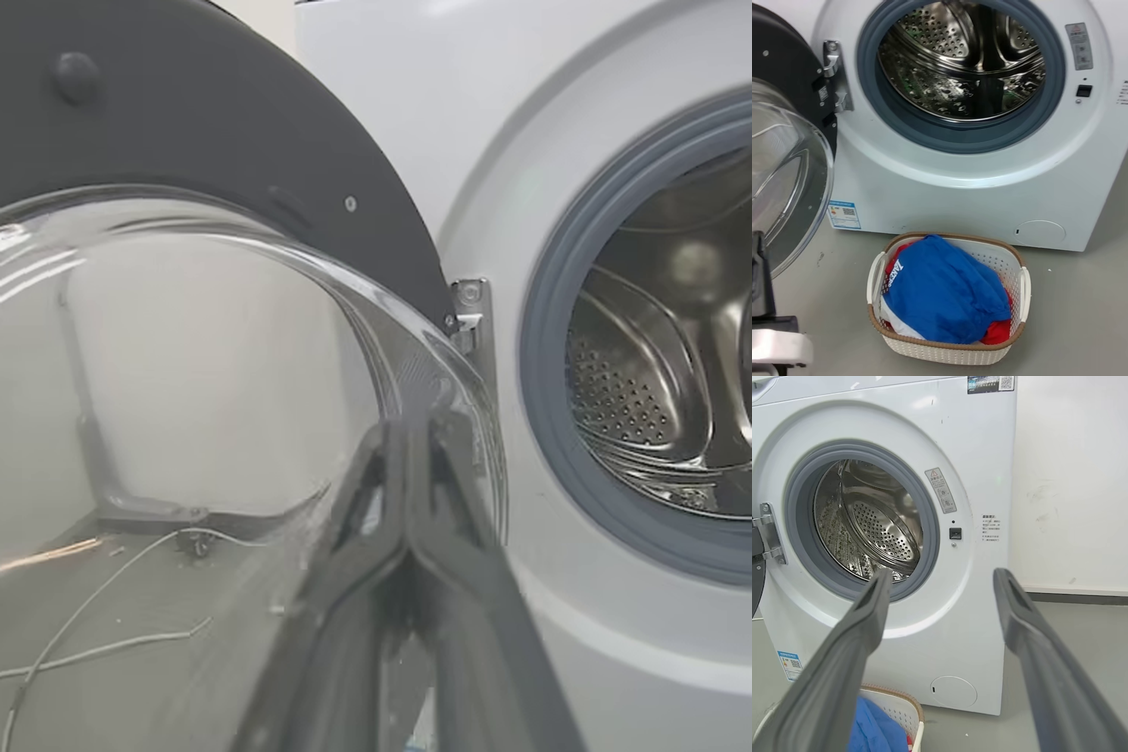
Which is the closer of the two, point x=154, y=151 or point x=499, y=245?
Answer: point x=154, y=151
Find the distance between point x=462, y=131 and the camera.
Answer: 0.453 m
Estimate the distance from the camera to point x=701, y=583.
Answer: 0.517 m
How far back from the lens is point x=420, y=158?
Answer: 0.465 m
Camera-to-point x=9, y=627 range?
Answer: 0.249 m
How far back from the lens is point x=27, y=585?
Answer: 0.254 m
Q: distance between point x=154, y=151 and point x=9, y=627?
Answer: 0.178 m
Estimate the distance that separates point x=701, y=583 and point x=27, y=585.
Answer: 0.454 m
